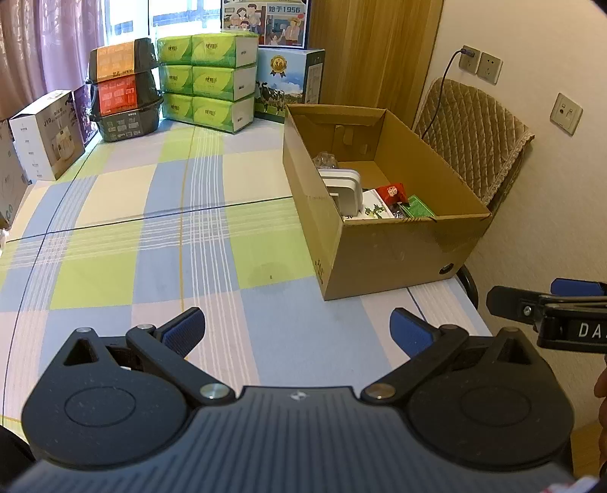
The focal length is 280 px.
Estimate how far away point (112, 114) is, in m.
0.533
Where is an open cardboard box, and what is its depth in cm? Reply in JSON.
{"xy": [398, 254], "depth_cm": 30.9}
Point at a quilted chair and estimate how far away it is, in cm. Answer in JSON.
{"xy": [474, 137], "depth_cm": 68.8}
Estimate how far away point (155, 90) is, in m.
0.579
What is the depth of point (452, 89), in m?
0.724
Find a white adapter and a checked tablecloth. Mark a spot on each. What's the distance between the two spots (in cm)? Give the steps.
White adapter: at (343, 190), depth ≈ 34.2 cm
Checked tablecloth: at (159, 243), depth ≈ 39.3 cm
Difference in the image plane ≈ 27.3 cm
Depth difference = 39.3 - 34.2 = 5.1 cm
Straight-line distance = √(difference in the image plane² + depth difference²) = √(27.3² + 5.1²) = 27.8 cm
